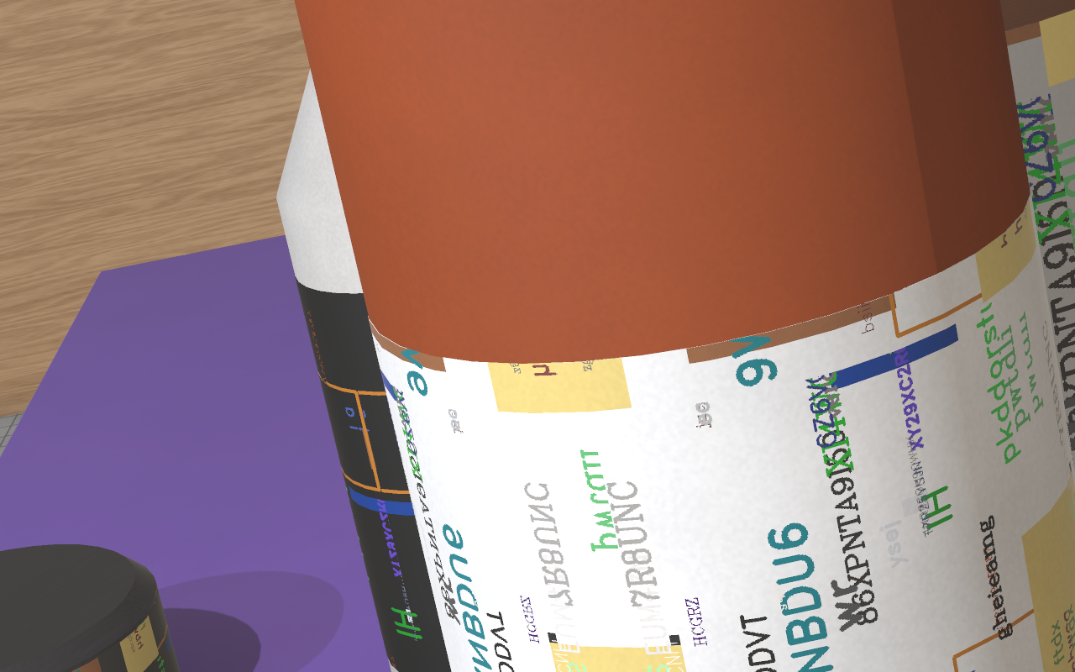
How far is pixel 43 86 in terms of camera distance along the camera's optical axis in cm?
302.7

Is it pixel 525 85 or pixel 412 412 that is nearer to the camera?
pixel 525 85

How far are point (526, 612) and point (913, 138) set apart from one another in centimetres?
7.6

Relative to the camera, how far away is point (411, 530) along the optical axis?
580 mm

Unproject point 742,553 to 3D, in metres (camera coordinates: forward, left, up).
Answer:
(0.333, -0.024, -0.026)

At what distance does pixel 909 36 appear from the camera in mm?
325

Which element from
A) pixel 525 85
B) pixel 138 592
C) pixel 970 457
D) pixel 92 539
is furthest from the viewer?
pixel 92 539

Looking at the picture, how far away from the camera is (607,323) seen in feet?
1.07

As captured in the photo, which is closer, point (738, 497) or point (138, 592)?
point (738, 497)

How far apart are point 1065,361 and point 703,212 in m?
0.16

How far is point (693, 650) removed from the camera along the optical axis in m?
0.34

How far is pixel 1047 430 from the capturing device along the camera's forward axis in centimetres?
35.4

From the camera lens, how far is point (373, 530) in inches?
23.19

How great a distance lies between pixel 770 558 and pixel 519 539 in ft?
0.10

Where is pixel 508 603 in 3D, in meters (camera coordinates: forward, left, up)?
(0.350, 0.004, -0.034)

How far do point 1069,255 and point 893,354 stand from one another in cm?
13.3

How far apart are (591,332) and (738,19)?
1.61 inches

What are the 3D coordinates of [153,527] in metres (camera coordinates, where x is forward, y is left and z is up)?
(0.766, 0.106, -0.053)

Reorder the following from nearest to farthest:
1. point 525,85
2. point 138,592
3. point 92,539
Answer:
1. point 525,85
2. point 138,592
3. point 92,539

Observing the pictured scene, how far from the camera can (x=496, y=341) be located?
1.095ft

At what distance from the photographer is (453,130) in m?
0.33

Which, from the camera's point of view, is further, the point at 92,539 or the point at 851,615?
the point at 92,539

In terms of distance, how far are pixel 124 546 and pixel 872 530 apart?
450 millimetres
